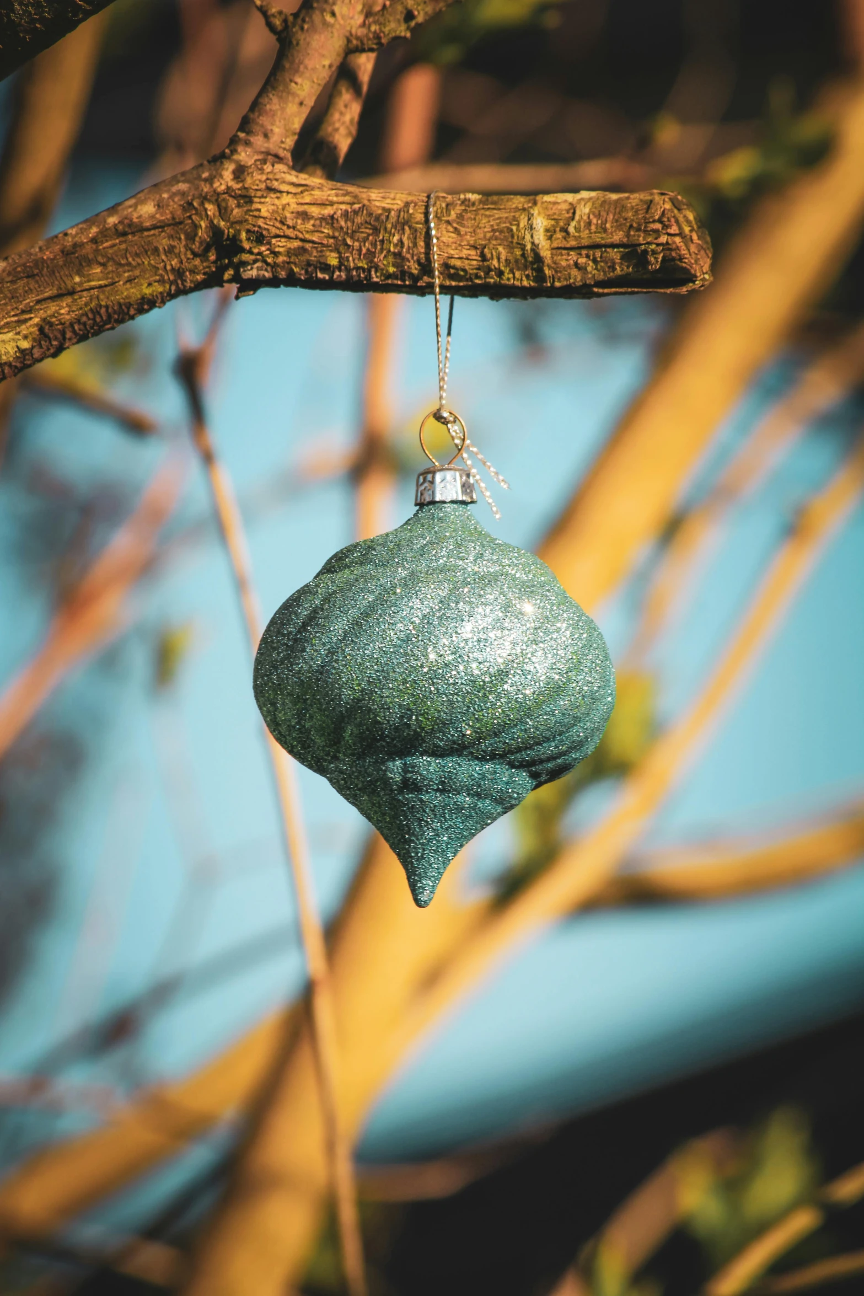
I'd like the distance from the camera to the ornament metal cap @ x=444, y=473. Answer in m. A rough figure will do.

0.32 m from the camera.

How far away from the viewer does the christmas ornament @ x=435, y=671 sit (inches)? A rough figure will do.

11 in, roughly.

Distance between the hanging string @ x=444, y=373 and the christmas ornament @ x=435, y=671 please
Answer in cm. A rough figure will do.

Close to 7 cm.

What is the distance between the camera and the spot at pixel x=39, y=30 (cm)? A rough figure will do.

29 cm.

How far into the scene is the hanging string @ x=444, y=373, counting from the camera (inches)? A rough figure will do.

That's 13 in.

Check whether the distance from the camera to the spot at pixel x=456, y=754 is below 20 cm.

No

